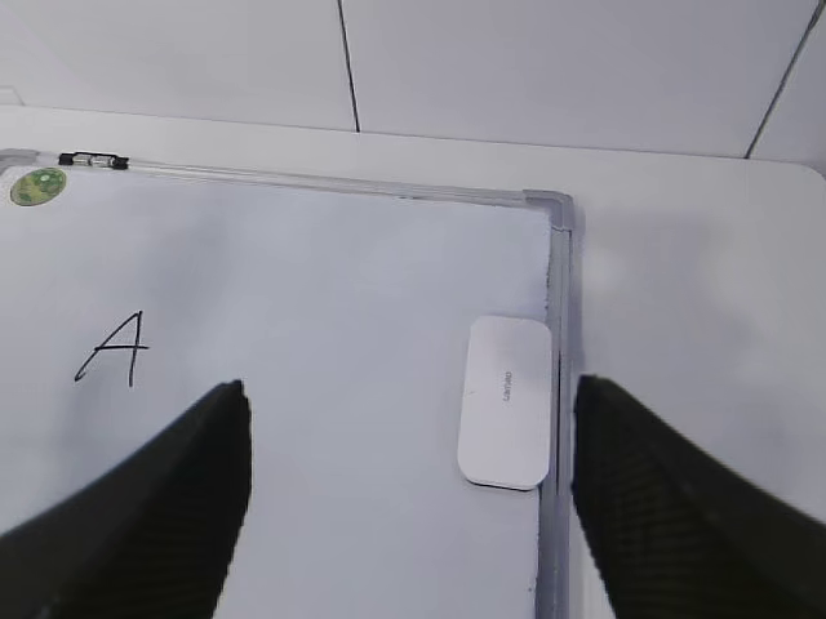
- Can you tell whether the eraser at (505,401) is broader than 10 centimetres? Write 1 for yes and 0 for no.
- 0
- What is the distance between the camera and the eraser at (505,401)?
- About 45.8 centimetres from the camera.
